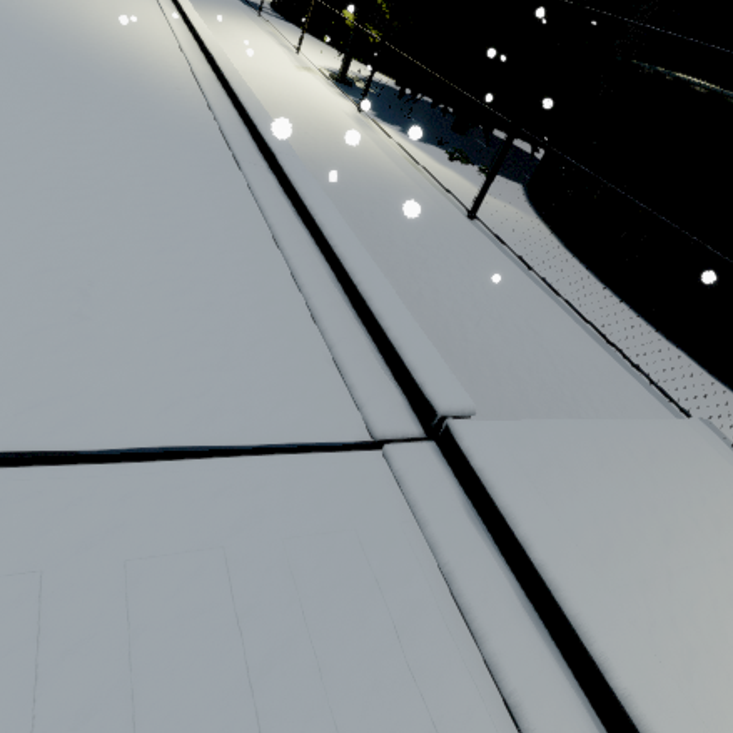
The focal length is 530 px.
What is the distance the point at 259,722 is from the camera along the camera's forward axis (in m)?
2.06

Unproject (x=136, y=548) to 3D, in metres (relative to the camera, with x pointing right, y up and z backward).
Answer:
(-0.99, -0.78, -2.40)

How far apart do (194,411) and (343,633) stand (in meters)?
1.45

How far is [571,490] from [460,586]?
112 cm

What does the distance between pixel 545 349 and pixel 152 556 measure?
4200 millimetres

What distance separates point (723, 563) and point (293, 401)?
2.99 meters

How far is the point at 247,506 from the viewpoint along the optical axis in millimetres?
2766

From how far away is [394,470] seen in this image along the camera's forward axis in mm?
3304

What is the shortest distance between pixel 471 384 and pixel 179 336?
101 inches

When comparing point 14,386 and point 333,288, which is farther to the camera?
point 333,288

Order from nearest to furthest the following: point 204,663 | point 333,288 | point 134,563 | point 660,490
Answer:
1. point 204,663
2. point 134,563
3. point 660,490
4. point 333,288

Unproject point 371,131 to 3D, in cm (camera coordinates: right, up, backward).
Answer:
(12, 479, -1062)

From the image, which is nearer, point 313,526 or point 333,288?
point 313,526

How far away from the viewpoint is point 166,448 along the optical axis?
123 inches

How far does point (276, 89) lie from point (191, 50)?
1.70m

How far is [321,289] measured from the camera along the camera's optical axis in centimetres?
466

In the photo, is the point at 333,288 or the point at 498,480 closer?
the point at 498,480

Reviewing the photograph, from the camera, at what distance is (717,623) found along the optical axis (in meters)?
2.97

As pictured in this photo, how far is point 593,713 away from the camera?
8.14ft

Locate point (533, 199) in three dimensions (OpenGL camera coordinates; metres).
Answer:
(3.58, 3.59, -11.12)

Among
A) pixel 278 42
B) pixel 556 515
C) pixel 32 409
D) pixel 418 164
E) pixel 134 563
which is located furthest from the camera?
pixel 278 42

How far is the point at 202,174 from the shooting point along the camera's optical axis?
5.92 m

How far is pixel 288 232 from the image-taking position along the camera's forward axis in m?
5.35
